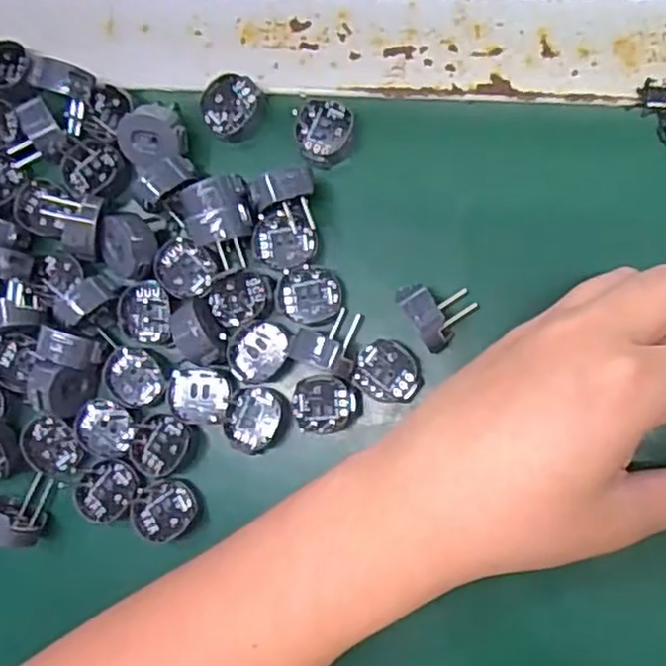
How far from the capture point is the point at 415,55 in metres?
0.32

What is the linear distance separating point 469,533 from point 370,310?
0.12 m

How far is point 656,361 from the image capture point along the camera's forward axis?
21.9 centimetres

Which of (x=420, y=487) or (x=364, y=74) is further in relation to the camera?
(x=364, y=74)

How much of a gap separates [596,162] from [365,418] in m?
0.15

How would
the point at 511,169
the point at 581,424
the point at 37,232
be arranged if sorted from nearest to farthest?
the point at 581,424, the point at 511,169, the point at 37,232

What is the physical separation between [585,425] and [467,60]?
17.9 centimetres

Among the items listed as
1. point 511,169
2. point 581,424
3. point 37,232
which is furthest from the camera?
point 37,232

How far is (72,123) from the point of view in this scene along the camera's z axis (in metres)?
0.33

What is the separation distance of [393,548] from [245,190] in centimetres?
16.5

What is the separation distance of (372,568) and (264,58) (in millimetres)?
234

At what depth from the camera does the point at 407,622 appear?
27.2 cm

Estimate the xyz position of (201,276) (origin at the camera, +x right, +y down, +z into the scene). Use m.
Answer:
(-0.059, -0.025, 0.320)

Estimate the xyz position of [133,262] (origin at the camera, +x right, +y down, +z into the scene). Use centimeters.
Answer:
(-8.8, -3.1, 31.8)

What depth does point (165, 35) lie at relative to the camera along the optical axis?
1.132 feet

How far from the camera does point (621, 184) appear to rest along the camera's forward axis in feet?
0.97

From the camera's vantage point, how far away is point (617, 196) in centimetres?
29.6

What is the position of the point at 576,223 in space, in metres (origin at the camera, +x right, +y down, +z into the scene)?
(0.106, -0.048, 0.299)

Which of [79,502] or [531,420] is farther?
[79,502]

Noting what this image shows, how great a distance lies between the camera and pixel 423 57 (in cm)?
31.6

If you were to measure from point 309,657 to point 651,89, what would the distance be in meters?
0.26

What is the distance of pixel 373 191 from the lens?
1.038ft
